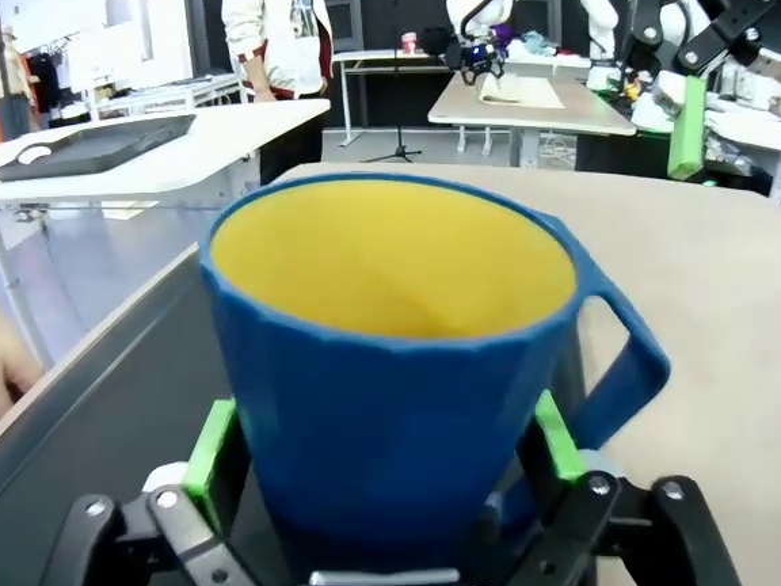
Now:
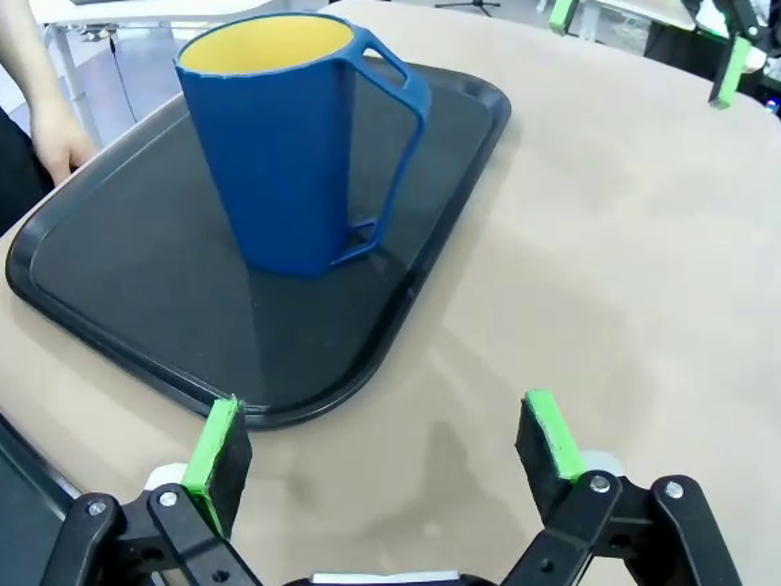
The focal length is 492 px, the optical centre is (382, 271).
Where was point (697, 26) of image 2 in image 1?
[637, 128]
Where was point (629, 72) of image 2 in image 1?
[636, 198]
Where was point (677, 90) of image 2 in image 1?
[688, 205]
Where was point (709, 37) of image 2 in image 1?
[651, 136]
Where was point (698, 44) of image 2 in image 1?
[641, 146]
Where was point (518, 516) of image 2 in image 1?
out of view
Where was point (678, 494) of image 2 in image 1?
on the gripper
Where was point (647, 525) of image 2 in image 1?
on the gripper
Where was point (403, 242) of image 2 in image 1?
hidden
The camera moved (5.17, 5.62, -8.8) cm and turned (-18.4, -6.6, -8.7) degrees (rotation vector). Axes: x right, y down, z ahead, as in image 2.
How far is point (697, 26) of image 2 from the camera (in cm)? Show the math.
Same point in image 1: (637, 128)
Lens distortion: too large to triangulate
Depth by eye ≈ 110.1 cm
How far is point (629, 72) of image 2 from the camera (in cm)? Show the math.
Same point in image 1: (636, 198)
Lens distortion: too large to triangulate
Depth by eye ≈ 46.6 cm
